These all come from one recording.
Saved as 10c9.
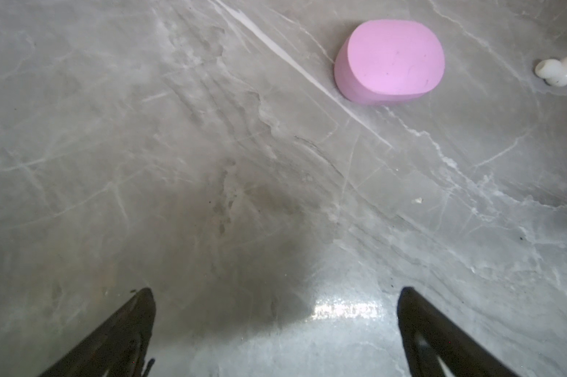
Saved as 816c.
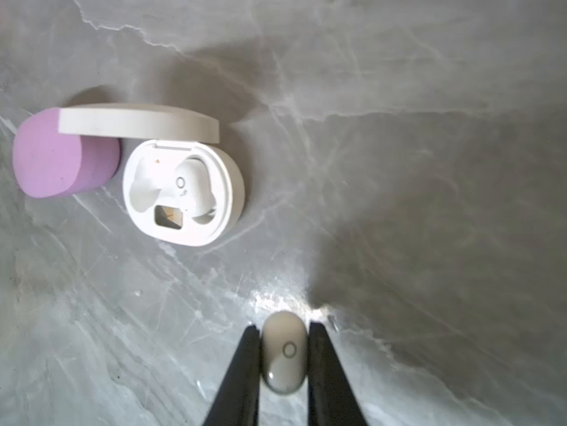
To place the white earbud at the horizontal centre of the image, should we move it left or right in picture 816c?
right
